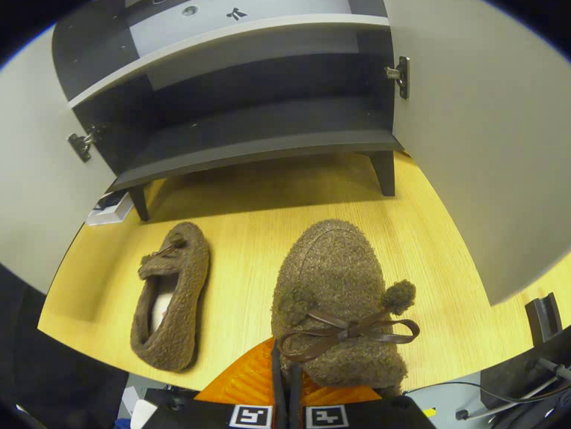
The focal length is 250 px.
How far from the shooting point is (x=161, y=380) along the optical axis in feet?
0.640

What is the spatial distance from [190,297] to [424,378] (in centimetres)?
28.6

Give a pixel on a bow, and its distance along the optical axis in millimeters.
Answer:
(348, 332), 95 millimeters

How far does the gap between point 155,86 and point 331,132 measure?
0.429 metres

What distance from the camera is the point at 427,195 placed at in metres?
0.361

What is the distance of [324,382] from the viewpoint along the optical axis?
7.7 centimetres

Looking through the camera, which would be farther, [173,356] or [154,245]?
[154,245]

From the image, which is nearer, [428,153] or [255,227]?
[428,153]

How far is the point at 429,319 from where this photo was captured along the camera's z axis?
21.4 cm

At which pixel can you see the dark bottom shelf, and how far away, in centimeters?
[255, 127], 36.4 centimeters

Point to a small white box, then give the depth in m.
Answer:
(110,206), 0.445 m

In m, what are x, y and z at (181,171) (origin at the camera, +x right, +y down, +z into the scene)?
(-0.148, -0.074, 0.314)

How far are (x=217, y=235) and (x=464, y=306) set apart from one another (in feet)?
1.248

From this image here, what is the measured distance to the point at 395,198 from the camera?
1.206ft

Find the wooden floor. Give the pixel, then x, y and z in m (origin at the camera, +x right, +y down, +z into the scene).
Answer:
[255,228], at (-0.046, 0.025, 0.370)

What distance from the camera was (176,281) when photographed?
0.895ft

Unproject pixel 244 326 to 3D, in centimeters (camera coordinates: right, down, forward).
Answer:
(-4.9, 14.8, 25.0)

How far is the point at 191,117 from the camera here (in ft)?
1.566

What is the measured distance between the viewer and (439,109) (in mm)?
161

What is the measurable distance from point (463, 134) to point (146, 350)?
360mm

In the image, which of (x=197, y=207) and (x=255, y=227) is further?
(x=197, y=207)
